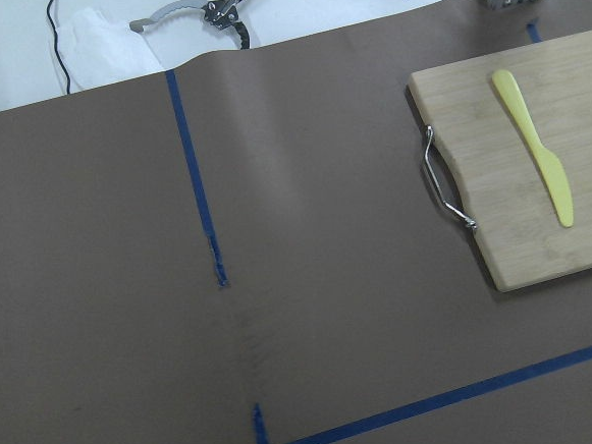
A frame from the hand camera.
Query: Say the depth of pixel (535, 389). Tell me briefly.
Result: It's about 39.2 centimetres away.
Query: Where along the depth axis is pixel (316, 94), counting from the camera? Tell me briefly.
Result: The camera is 51.1 centimetres from pixel (316, 94).
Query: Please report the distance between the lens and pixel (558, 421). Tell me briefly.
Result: About 38.2 centimetres from the camera.
